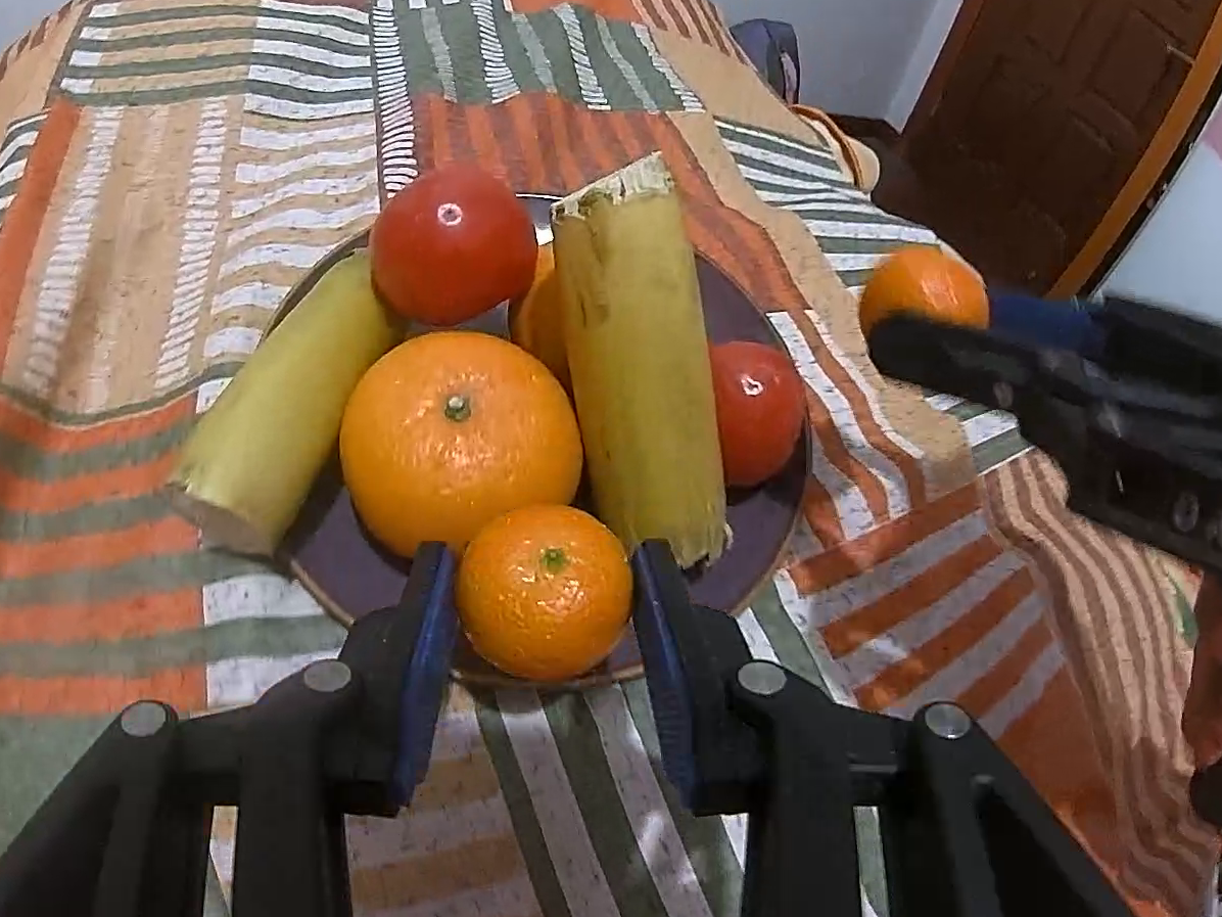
The dark round fruit plate at (328, 549) is where the small orange at (544, 581) has to end up. Which way does it move, left or right? Format: JSON

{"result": "left"}

Is the red tomato at (453, 244) more than 1 inch wide? Format: JSON

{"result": true}

If the robot picked up the red tomato at (453, 244) and carried it over to the dark round fruit plate at (328, 549), would it move up or down in the image? Format: JSON

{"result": "down"}

If the red tomato at (453, 244) stays put, does the small orange at (544, 581) need a nudge closer to the camera or farther from the camera to meet it? Format: JSON

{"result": "farther"}

Against the dark round fruit plate at (328, 549), is the small orange at (544, 581) nearer to or farther from the camera? Reply closer or farther. Format: JSON

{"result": "closer"}

In the image, going from the red tomato at (453, 244) to the small orange at (544, 581), is the direction up or down? Format: JSON

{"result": "down"}

